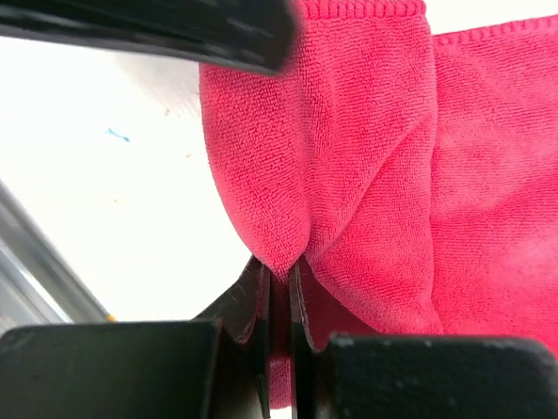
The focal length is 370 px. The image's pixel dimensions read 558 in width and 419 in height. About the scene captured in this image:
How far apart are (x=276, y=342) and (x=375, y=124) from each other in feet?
0.28

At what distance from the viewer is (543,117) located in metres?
0.14

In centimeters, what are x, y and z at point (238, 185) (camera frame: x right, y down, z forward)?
(-1.3, -0.8, 11.5)

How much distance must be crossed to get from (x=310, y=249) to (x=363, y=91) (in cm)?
6.0

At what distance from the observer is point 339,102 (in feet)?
0.43

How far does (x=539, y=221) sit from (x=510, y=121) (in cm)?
4.2

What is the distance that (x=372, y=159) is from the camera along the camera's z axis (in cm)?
13.8

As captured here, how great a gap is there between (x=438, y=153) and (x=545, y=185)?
4.4 cm

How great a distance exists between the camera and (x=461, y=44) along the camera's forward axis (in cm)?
14.4

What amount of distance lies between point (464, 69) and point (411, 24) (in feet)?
0.10

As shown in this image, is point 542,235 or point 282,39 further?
point 542,235

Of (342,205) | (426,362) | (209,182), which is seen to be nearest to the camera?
(426,362)

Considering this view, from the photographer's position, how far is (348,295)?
14.7cm

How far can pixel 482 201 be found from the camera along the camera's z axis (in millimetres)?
151

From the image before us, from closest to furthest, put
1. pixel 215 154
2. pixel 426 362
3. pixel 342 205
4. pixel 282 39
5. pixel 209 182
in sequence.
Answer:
pixel 426 362
pixel 282 39
pixel 215 154
pixel 342 205
pixel 209 182

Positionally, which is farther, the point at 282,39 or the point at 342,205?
the point at 342,205

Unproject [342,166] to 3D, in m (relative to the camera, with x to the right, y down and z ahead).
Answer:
(0.023, -0.016, 0.135)

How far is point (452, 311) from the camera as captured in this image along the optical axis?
0.16 meters

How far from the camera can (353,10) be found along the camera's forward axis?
0.13 metres

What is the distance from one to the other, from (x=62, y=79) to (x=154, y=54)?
165mm

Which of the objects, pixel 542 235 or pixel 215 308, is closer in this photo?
pixel 215 308

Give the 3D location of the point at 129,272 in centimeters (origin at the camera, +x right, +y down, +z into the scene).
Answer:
(-8.7, 3.7, 21.5)

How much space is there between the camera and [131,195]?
0.20m
